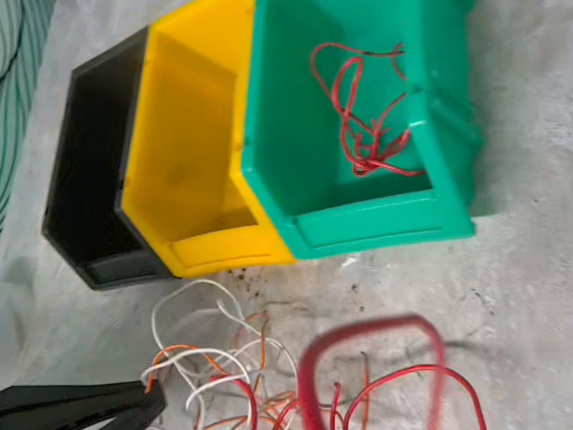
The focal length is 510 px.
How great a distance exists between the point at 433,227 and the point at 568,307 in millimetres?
75

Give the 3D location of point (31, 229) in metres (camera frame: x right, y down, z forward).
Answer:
(-0.296, 0.013, 0.699)

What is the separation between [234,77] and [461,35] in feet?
0.75

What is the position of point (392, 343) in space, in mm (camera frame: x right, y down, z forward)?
(65, 70, 297)

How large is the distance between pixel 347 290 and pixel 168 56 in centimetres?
22.4

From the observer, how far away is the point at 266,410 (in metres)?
0.36

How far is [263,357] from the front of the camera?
0.37 meters

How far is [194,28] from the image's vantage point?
0.40 m

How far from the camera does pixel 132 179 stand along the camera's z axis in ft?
1.26

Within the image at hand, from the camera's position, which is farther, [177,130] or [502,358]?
[177,130]

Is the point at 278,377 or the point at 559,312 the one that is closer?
the point at 559,312

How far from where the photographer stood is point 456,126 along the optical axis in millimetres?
243

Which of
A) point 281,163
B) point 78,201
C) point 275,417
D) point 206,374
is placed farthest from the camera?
point 78,201

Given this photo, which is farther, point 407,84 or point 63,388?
point 63,388

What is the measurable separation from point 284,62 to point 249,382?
20.6 centimetres

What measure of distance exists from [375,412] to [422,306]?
0.209ft

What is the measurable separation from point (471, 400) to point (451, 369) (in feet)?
0.06

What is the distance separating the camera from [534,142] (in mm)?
254

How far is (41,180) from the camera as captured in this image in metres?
0.71

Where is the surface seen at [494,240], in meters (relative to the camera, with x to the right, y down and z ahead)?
(0.114, 0.013, 0.262)

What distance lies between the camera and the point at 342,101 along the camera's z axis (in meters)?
0.35

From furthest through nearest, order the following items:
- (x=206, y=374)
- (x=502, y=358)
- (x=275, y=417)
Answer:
(x=206, y=374) → (x=275, y=417) → (x=502, y=358)

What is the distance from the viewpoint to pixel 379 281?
1.025 ft
